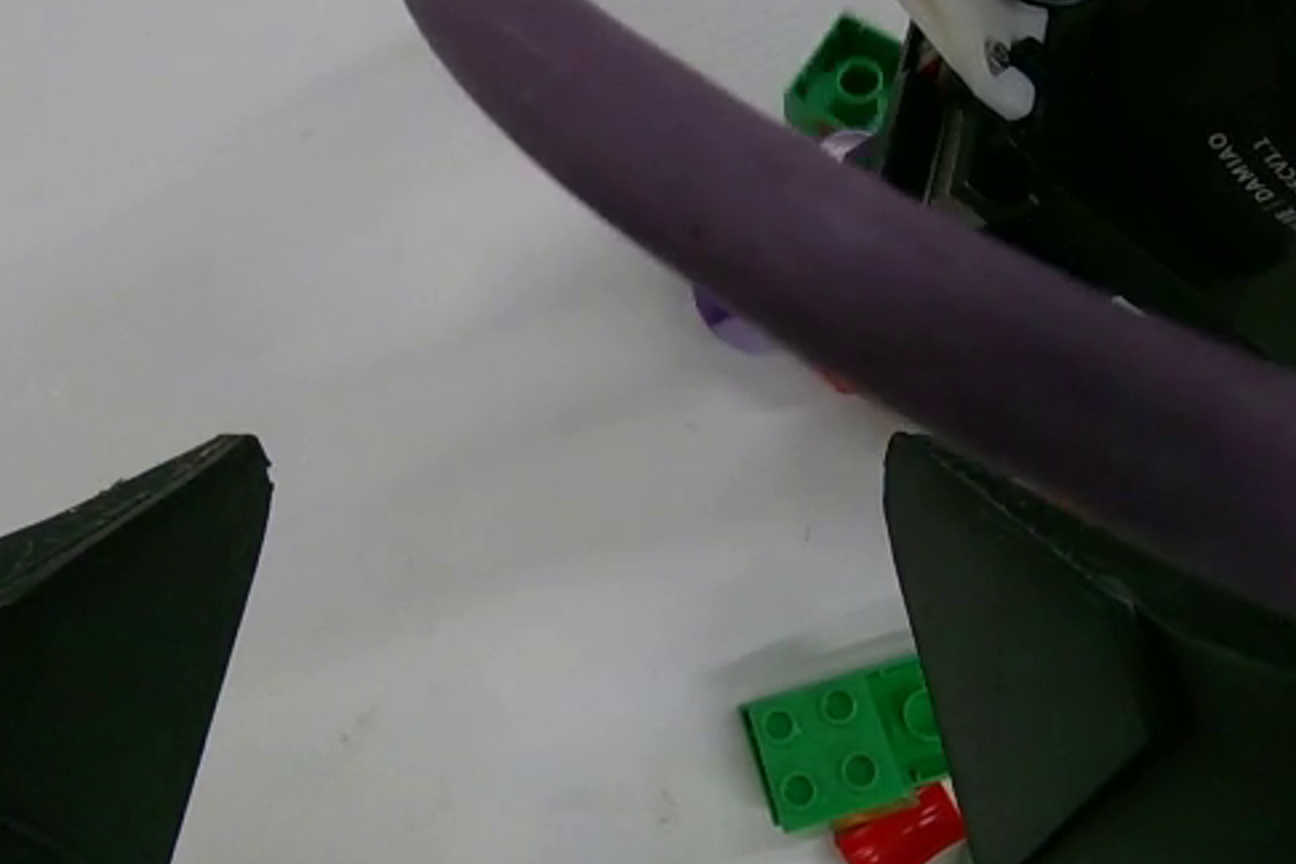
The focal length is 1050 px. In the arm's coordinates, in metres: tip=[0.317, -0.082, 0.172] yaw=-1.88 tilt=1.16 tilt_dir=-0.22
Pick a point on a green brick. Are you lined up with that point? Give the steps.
Green brick: pixel (846, 748)
Going straight down, the gripper lands at: (694, 538)
Gap right in the image ≈ 0.039 m
Gap up in the image ≈ -0.054 m
Image right, in the arm's axes = (cos(yaw), sin(yaw)) = (cos(-1.88), sin(-1.88)) = (-0.304, -0.953)
Image up, in the arm's axes = (-sin(yaw), cos(yaw)) = (0.953, -0.304)
Move = gap right · image right + gap up · image up = 0.039 · (-0.304, -0.953) + (-0.054) · (0.953, -0.304) = (-0.063, -0.021) m
Target = tip + move = (0.317, -0.082) + (-0.063, -0.021) = (0.254, -0.103) m
Length of the move = √((-0.063)² + (-0.021)²) = 0.066 m
Lined up (within 0.02 m)? 0.066 ≥ 0.02, so no
